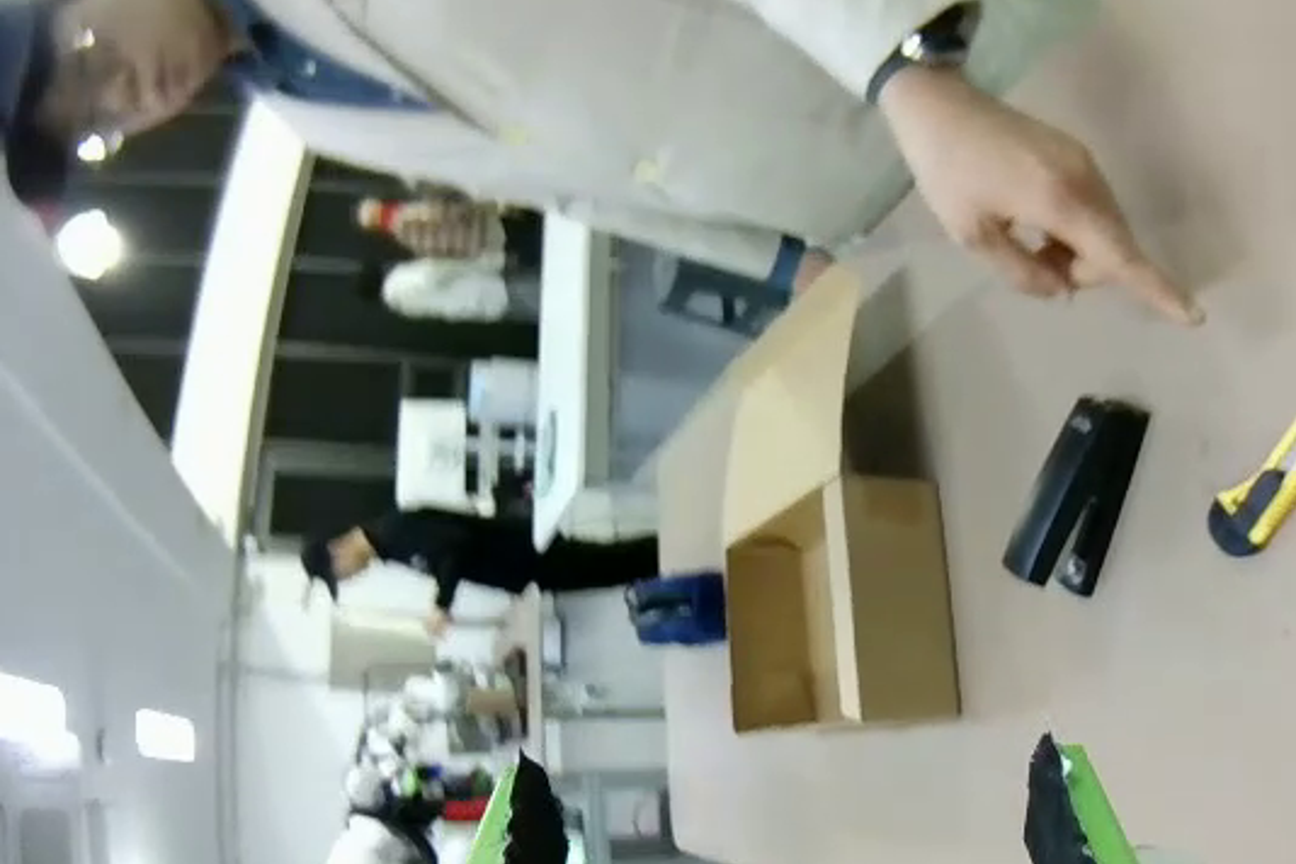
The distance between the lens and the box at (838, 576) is 63.0 cm.
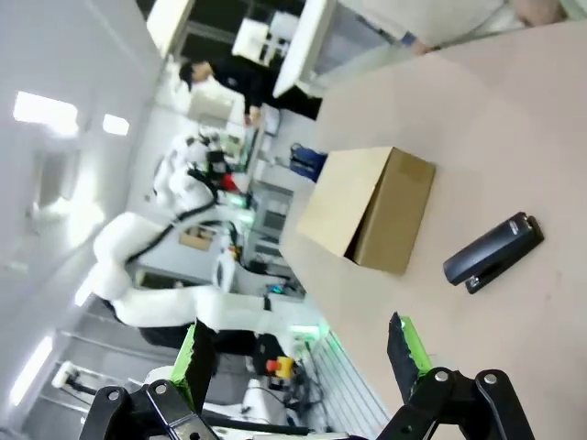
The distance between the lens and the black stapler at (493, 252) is 30.4 cm.
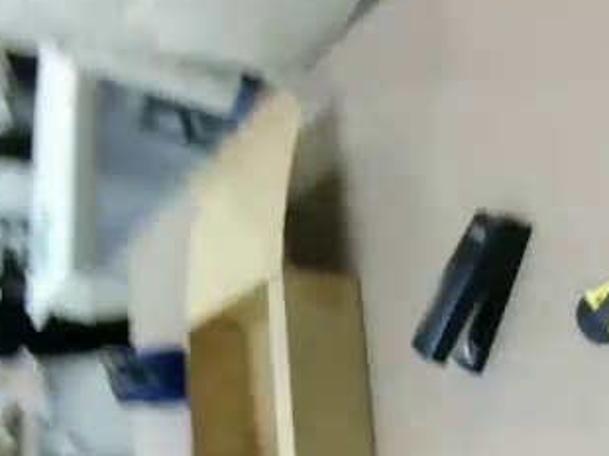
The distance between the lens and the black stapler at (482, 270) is 48.4 cm.
